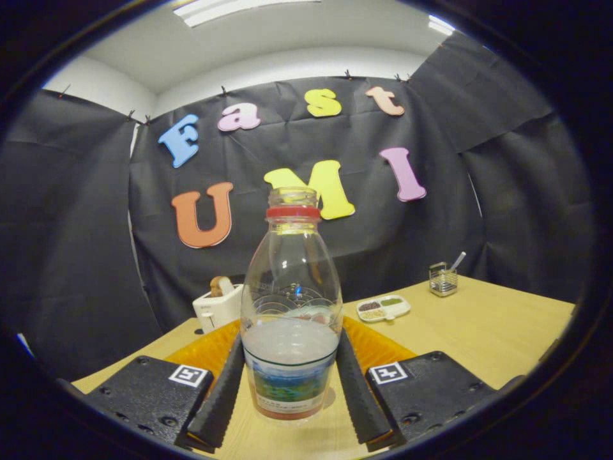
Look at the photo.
Measure the straight-line distance from point (445, 221) to point (145, 257). (in millimeters)
Answer: About 1469 mm.
Give the pixel coordinates of a bottle. It may not be in the frame, in which case answer "N/A".
Answer: (290, 306)
Work out how far point (361, 370) is from the camera's viewpoint. (in millimeters)
Answer: About 69 mm.
